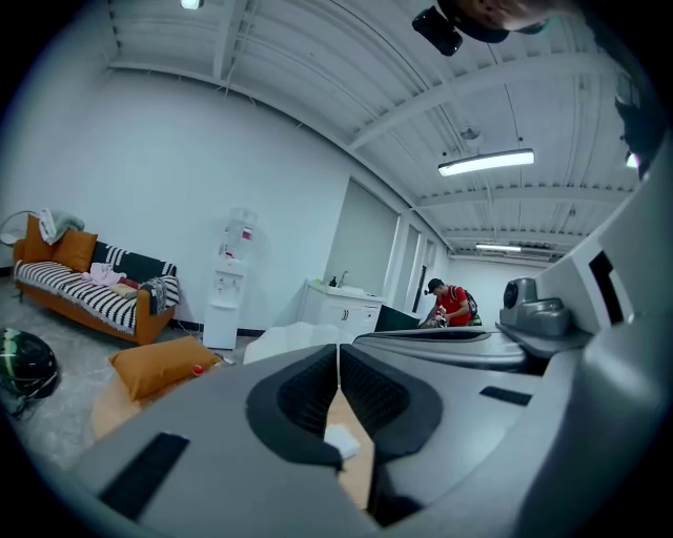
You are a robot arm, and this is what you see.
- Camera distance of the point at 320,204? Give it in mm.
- 1935 millimetres.
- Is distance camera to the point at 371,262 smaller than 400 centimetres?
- Yes.
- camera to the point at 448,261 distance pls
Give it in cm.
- 457.8 centimetres.
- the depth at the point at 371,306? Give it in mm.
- 1995 millimetres.
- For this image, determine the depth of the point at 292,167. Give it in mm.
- 1662 millimetres.
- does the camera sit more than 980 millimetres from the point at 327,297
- Yes.
